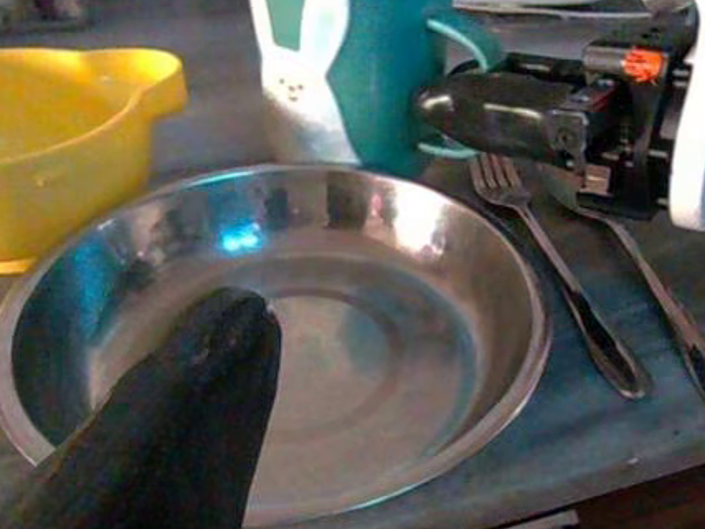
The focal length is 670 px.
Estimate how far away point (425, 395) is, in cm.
20.9
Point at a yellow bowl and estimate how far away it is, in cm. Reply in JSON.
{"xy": [22, 111], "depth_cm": 27.4}
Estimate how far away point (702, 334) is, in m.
0.241
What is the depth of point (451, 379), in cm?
21.3
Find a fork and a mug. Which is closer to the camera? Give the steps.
Fork: pixel (499, 185), depth ≈ 30.6 cm
Mug: pixel (355, 20), depth ≈ 22.9 cm
Comparison: 22.9 < 30.6
Closer: mug
